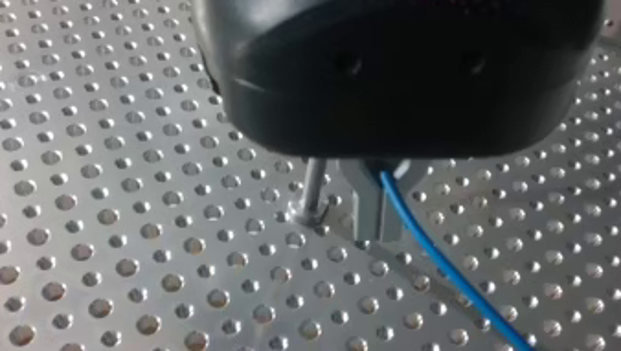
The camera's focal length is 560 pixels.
Relative to the camera, is the spot at pixel x=528, y=168 nearer than the upright post at pixel x=313, y=190?
no

The spot at pixel x=92, y=234 is it farther from camera than the spot at pixel x=191, y=96?
no

What's the camera's distance to the spot at pixel x=401, y=260? Reply in plain English.
Its depth is about 0.259 meters.

Taking 0.5 meters as the threshold, is the spot at pixel x=131, y=197 beyond it from the camera?
no

What's the 3D distance the upright post at pixel x=313, y=190 to the spot at pixel x=83, y=168? Reply in plain English.
My estimate is 0.109 meters.

Tell me how far into the scene the spot at pixel x=151, y=118 sits, measured from the camera. Reply in plain English.
Depth: 0.293 meters.

